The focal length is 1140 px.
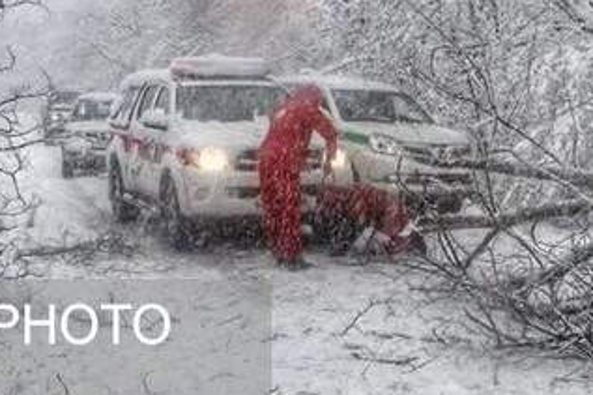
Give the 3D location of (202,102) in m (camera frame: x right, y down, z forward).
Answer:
(-1.07, -1.09, 13.01)

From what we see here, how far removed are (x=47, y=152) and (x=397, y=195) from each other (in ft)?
75.1

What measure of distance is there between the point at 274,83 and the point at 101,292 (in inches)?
195

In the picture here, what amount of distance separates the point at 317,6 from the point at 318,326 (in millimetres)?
10643

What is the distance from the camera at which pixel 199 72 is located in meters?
13.7

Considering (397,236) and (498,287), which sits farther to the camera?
(397,236)

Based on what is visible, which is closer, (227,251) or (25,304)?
(25,304)

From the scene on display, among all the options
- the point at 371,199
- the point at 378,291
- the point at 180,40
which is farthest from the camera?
the point at 180,40

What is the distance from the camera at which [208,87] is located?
43.4ft

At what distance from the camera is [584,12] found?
12.3 m

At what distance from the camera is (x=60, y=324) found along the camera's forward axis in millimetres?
8501

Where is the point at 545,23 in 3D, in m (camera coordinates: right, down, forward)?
(2.69, -1.88, 12.13)

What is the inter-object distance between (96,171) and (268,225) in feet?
41.9

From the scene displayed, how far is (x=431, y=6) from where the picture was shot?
39.0 ft

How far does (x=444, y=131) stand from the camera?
12.5 m

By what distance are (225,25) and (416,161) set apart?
83.4 feet

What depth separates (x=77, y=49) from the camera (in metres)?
64.3

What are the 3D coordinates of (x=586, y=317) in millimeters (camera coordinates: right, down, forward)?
(1840, 760, 7162)

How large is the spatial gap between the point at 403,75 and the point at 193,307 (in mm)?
6693

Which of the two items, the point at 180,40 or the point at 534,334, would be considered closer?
the point at 534,334

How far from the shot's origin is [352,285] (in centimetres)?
1004

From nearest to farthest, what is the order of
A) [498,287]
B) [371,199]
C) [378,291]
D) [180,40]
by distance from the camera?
[498,287] < [378,291] < [371,199] < [180,40]

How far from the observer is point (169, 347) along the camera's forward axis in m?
8.01
